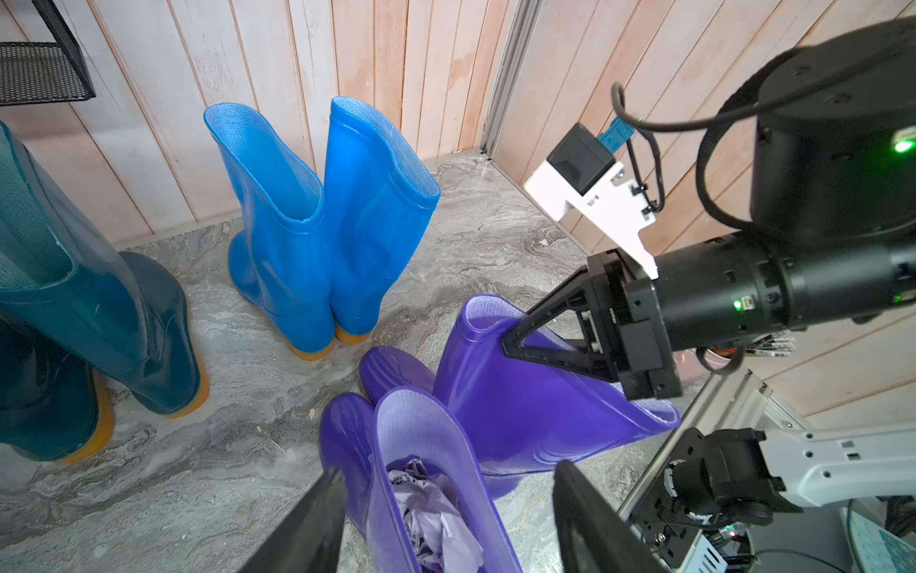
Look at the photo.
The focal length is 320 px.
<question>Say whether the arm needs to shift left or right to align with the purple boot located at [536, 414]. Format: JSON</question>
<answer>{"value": "right"}</answer>
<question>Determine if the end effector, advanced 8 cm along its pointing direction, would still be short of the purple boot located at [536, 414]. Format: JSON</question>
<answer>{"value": true}</answer>
